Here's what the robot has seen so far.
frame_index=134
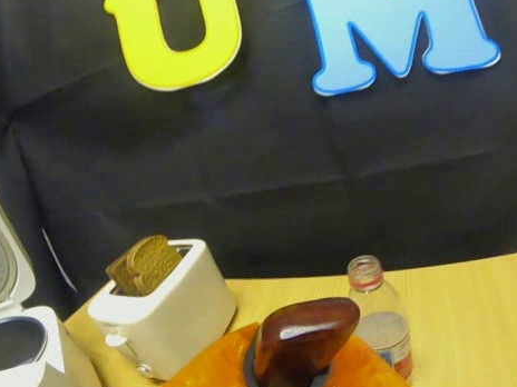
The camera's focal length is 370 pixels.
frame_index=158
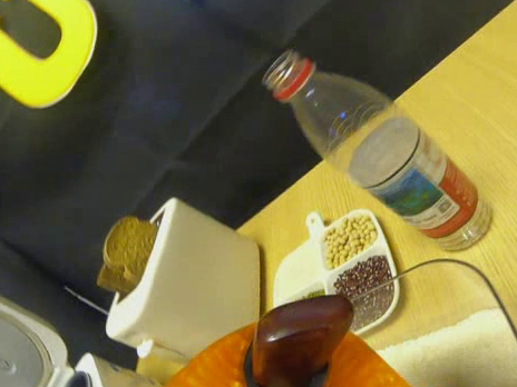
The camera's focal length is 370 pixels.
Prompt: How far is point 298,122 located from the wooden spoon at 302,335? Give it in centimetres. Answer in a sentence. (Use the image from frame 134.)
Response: The distance of point 298,122 from the wooden spoon at 302,335 is about 58.0 cm.

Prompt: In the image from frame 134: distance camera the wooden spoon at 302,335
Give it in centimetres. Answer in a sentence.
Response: The z-distance from the camera to the wooden spoon at 302,335 is 9.1 cm.

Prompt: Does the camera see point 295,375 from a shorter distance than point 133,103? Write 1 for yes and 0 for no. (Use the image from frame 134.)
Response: 1

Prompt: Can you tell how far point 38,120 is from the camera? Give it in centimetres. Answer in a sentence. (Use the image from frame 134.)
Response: The camera's distance to point 38,120 comes out to 79.5 cm.

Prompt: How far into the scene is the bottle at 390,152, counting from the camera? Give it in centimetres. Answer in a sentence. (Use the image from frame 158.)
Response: The distance between the lens and the bottle at 390,152 is 21.2 cm.

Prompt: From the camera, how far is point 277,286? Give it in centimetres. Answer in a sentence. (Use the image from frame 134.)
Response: From where the picture was taken, point 277,286 is about 65.6 cm away.

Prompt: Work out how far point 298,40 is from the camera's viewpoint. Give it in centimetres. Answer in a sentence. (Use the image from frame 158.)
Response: From the lens, point 298,40 is about 51.2 cm away.

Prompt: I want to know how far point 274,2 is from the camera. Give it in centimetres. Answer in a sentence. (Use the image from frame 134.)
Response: Point 274,2 sits 57.1 cm from the camera.

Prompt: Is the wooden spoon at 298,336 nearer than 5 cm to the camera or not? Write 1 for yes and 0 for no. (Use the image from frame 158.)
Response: 0

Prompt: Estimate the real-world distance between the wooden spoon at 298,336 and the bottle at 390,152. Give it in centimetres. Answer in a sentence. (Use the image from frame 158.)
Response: The straight-line distance between the wooden spoon at 298,336 and the bottle at 390,152 is 15.9 cm.

